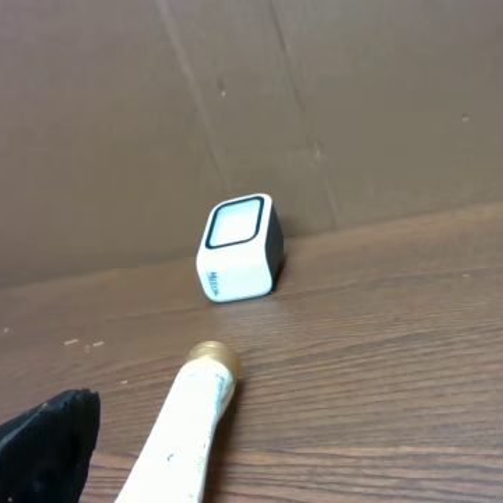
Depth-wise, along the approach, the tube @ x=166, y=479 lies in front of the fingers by 5.0 inches.
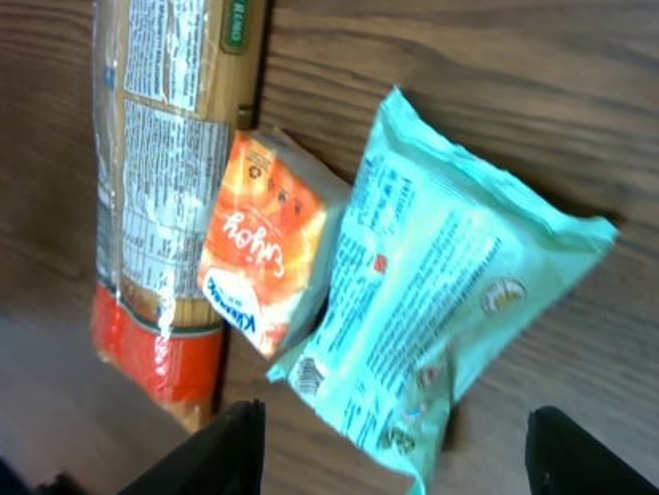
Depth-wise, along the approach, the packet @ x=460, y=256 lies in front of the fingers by 2.5 inches.
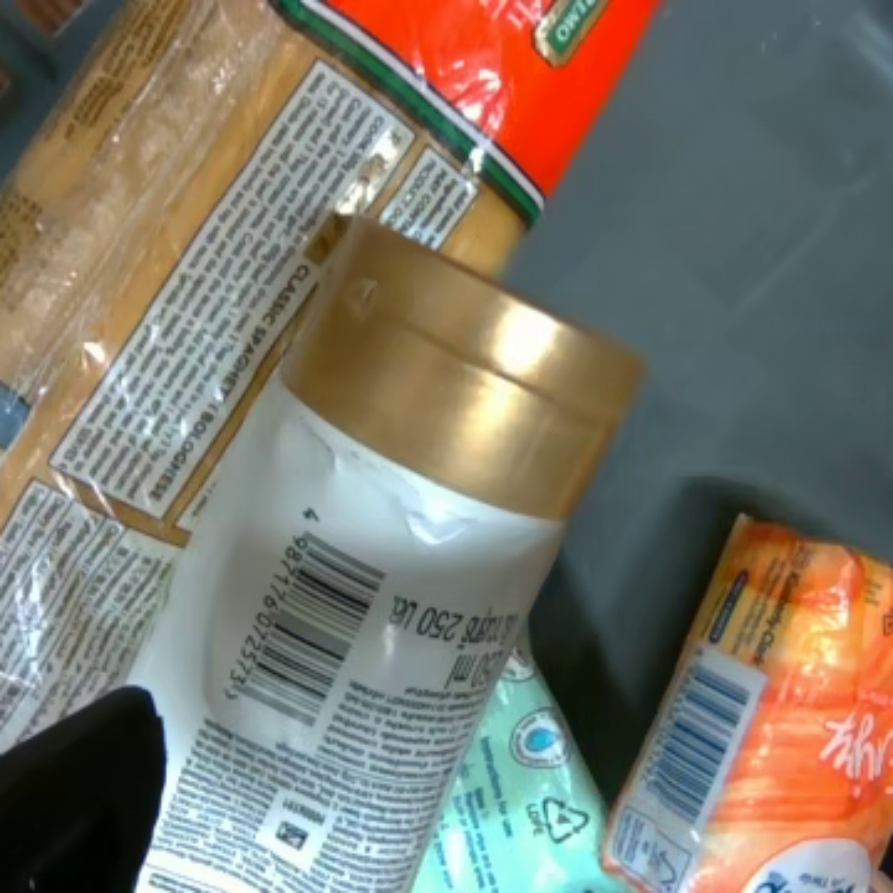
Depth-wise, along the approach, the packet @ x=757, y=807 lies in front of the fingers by 1.1 inches.
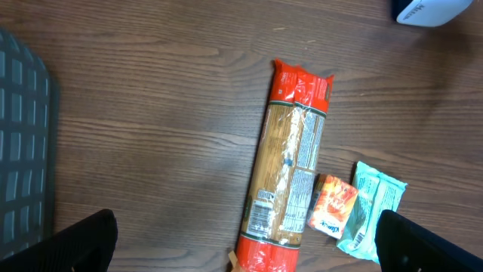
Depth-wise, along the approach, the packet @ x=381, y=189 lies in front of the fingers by 8.3 inches.
